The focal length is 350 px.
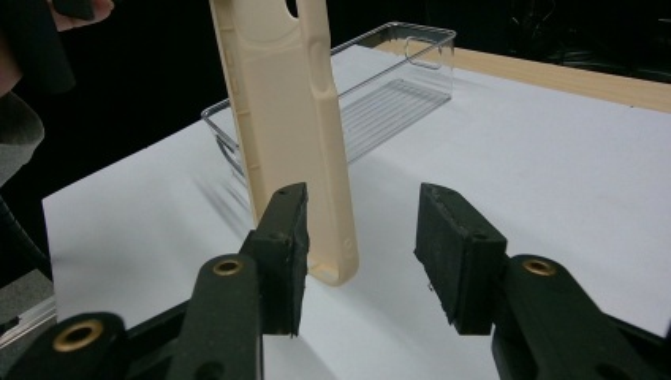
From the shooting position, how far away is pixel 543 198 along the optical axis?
26.1 cm

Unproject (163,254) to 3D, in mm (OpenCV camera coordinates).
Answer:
(-149, 56, 299)

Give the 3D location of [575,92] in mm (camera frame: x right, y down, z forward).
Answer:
(273, -110, 388)

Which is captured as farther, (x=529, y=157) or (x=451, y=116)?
(x=451, y=116)

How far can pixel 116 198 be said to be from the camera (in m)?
0.38

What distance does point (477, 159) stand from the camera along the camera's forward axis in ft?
1.01

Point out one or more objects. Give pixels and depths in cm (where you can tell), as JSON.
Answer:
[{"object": "case", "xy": [293, 119], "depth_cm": 17.5}, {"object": "tray", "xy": [396, 78]}]

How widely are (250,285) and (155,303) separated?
9.43 inches

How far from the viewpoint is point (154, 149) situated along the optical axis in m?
0.44

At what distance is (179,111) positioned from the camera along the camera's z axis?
0.76m

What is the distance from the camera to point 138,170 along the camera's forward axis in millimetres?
413

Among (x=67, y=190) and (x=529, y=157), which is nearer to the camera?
(x=529, y=157)

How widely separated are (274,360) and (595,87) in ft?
1.44

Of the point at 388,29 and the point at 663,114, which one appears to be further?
the point at 388,29

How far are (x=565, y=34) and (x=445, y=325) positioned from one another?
1.97 meters

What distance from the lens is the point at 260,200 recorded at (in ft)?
0.73

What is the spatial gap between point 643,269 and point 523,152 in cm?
12.8

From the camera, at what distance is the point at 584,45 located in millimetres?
1597
